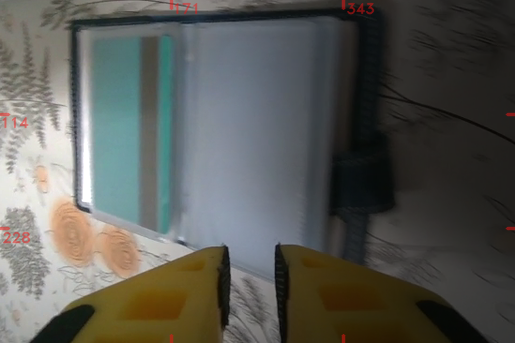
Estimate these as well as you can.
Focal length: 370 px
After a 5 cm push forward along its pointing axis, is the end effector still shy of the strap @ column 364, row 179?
nope

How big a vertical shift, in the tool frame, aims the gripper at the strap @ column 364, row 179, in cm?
Offset is 0.5 cm up.

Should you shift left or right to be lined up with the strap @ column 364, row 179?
Pretty sure it's right.

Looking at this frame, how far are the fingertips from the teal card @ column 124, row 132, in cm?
I'd put it at 10.5 cm.

